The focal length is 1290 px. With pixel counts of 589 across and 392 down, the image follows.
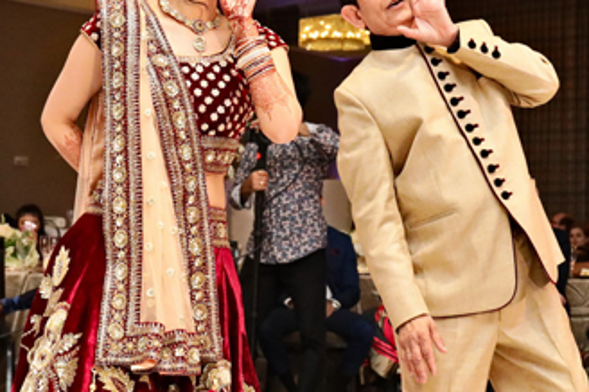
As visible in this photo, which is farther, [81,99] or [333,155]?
[333,155]

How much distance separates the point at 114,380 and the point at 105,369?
2 cm

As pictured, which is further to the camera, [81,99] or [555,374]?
[555,374]

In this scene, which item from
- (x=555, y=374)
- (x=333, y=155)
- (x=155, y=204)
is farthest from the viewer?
(x=333, y=155)

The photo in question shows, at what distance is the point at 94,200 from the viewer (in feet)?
7.66

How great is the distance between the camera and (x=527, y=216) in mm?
2758

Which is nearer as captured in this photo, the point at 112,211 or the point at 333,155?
the point at 112,211

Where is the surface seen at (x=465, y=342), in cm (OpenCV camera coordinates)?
(37, 32, 279)

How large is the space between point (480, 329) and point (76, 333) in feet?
3.14

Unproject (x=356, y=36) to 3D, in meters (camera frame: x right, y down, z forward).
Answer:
(0.68, -1.75, 14.23)

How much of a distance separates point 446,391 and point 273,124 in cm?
82

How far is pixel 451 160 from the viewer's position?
9.11ft

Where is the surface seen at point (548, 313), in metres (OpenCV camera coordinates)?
(0.57, 0.26, 2.86)

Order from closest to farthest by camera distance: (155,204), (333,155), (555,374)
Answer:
(155,204)
(555,374)
(333,155)

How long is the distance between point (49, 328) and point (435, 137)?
0.96 meters

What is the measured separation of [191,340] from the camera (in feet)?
7.34

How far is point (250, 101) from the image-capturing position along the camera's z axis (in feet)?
7.79

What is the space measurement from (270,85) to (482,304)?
77 centimetres

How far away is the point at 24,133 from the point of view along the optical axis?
13576 millimetres

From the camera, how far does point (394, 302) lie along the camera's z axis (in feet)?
8.92

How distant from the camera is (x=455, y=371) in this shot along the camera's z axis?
9.16ft

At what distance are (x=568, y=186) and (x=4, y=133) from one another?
5794mm

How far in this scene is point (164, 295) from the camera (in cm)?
222
